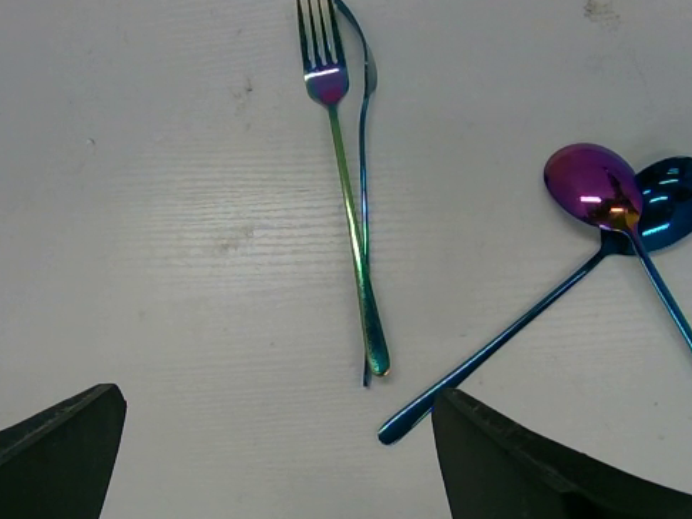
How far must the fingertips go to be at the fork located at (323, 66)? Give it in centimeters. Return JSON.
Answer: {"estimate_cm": 22.4}
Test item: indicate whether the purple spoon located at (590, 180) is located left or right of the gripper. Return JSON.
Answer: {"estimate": "right"}
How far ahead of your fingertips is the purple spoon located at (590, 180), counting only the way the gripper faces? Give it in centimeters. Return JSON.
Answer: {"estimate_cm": 15.5}
